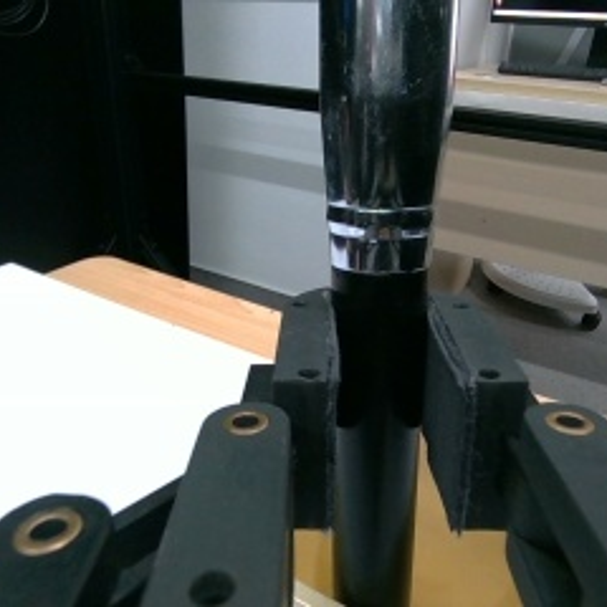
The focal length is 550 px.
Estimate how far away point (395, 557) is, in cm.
9.2
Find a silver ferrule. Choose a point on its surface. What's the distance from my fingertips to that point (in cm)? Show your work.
Where the fingertips would meet: at (374, 334), depth ≈ 11.2 cm
Silver ferrule: at (385, 36), depth ≈ 7.6 cm
Forward = object depth - fingertip depth = 7.6 - 11.2 = -3.6 cm
Right of the fingertips ≈ -0.1 cm
Down from the fingertips ≈ -4.4 cm
Total distance = √(forward² + right² + down²) = √((-3.6)² + (-0.1)² + (-4.4)²) = 5.7 cm
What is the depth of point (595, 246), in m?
1.234
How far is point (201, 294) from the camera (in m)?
0.519
